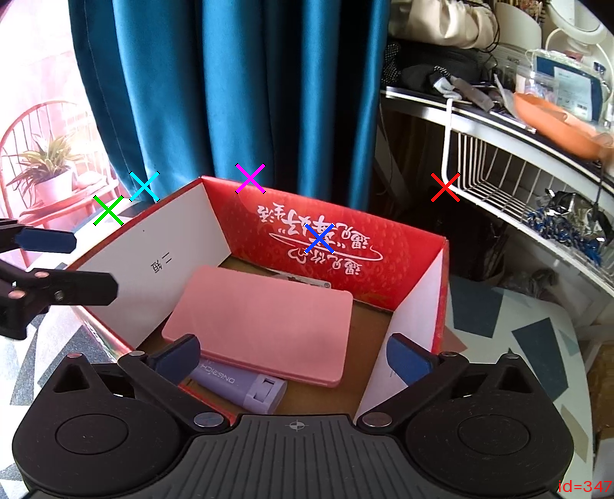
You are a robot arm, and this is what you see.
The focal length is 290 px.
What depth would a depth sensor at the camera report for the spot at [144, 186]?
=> 0.556 metres
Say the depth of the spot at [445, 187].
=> 0.701 metres
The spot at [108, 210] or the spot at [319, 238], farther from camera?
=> the spot at [108, 210]
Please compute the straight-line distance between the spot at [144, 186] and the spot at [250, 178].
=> 0.292 metres
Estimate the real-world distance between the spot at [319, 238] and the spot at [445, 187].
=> 0.579 metres
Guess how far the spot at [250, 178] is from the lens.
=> 0.437 metres
